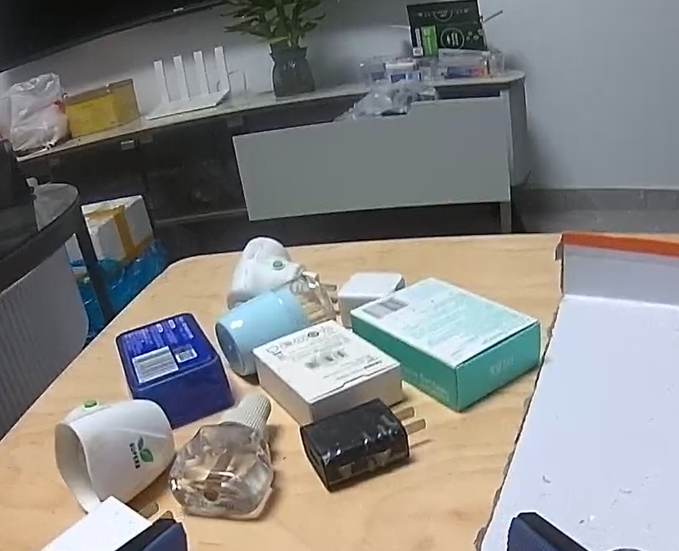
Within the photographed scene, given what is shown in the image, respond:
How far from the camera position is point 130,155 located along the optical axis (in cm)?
141.2

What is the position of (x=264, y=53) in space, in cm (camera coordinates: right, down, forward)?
(-19.7, -59.6, 154.9)

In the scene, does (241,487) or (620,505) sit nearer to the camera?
(620,505)

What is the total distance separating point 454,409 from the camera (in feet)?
0.960

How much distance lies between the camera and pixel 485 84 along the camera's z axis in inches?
48.05

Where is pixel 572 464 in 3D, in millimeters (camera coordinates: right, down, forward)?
(100, 78, 238)

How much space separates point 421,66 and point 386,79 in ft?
0.284

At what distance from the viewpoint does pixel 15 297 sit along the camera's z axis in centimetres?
62.6

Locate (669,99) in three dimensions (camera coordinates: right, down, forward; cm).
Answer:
(86.2, -50.4, 141.8)

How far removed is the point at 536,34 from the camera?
1.436m

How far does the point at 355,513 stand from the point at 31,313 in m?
0.565

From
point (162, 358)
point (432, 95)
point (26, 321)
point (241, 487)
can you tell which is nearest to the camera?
point (241, 487)

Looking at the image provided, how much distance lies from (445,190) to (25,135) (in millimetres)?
1069

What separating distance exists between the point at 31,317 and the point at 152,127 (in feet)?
2.692

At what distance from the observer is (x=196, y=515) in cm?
24.7

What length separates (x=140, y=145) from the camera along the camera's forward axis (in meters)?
1.397

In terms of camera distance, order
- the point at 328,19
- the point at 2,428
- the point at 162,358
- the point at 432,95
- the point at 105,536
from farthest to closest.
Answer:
1. the point at 328,19
2. the point at 432,95
3. the point at 2,428
4. the point at 162,358
5. the point at 105,536

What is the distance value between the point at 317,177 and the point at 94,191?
59.8 centimetres

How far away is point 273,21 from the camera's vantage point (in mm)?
1347

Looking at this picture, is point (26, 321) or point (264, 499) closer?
point (264, 499)

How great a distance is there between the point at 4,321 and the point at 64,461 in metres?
0.429

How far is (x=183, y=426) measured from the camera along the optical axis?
32.0 cm

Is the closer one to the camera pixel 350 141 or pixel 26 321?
pixel 26 321
